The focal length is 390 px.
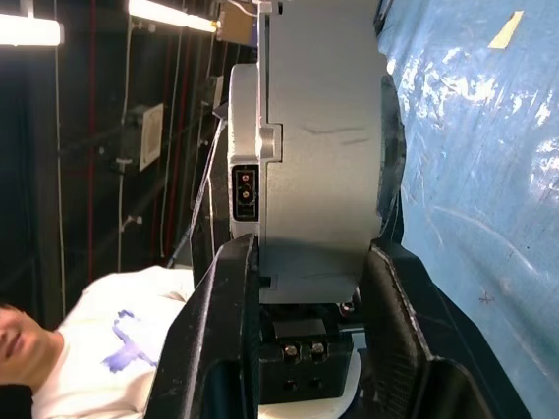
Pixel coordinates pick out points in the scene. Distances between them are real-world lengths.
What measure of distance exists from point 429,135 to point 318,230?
0.321 meters

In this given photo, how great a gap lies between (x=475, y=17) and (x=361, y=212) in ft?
1.064

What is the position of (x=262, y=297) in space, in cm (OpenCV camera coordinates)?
(-0.4, 2.3, 10.0)

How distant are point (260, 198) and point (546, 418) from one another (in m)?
0.180

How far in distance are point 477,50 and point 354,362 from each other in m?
0.274

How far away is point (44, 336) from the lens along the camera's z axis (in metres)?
0.815

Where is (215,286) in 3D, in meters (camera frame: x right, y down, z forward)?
(-0.012, 0.015, 0.073)

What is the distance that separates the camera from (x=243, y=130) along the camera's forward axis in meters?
0.092

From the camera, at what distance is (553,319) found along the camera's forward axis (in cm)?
18.2

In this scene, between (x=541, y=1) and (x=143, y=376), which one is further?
(x=143, y=376)

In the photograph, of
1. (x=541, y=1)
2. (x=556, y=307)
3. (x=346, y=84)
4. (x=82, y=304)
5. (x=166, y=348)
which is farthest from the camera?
(x=82, y=304)

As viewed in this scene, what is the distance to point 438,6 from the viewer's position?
42.0cm

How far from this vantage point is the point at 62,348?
2.747 ft

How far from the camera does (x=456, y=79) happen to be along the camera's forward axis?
33.7cm

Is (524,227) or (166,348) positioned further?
(524,227)

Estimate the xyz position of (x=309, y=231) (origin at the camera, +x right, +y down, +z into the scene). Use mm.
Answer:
(7, 5, 87)

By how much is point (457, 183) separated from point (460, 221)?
34mm

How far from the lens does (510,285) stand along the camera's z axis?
216 millimetres

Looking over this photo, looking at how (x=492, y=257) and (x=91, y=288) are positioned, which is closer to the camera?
(x=492, y=257)

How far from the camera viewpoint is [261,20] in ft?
0.292

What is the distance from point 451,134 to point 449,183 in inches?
1.72

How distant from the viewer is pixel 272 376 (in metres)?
0.135

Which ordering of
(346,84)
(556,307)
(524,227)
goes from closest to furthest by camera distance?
(346,84), (556,307), (524,227)
